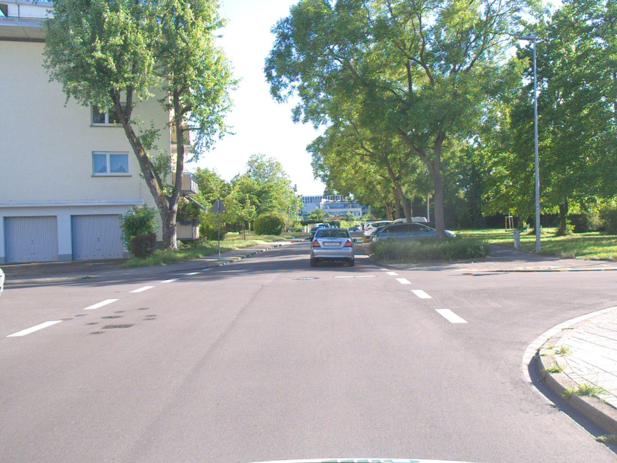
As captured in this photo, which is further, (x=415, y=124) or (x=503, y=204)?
(x=503, y=204)

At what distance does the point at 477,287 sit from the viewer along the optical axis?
14.5m

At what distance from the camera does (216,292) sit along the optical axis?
15.1 meters

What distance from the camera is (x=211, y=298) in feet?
45.8

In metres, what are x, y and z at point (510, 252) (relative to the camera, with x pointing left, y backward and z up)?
(-8.79, -26.66, -0.88)

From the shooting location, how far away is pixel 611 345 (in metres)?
7.29

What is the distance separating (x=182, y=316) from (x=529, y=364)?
6401 millimetres

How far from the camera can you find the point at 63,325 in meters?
10.9

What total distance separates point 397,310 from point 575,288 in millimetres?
4964

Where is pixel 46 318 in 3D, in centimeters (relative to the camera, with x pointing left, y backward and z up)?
(491, -1192, -154)

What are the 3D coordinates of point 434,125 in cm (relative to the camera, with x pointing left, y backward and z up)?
(-587, -2865, 470)

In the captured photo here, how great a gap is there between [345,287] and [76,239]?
20147mm

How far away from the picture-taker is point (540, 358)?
721 centimetres

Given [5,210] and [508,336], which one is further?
[5,210]

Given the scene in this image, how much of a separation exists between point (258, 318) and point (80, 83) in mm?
23070

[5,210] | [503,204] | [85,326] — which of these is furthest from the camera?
[503,204]

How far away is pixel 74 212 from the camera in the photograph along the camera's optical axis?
30.8 metres

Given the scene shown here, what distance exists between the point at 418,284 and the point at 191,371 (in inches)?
379

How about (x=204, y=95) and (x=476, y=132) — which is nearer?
(x=476, y=132)

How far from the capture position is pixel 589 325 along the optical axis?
906 centimetres

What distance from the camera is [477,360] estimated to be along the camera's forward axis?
7.13 metres

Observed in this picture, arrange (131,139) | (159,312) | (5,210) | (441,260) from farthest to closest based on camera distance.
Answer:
(131,139)
(5,210)
(441,260)
(159,312)

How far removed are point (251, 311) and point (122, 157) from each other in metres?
28.5
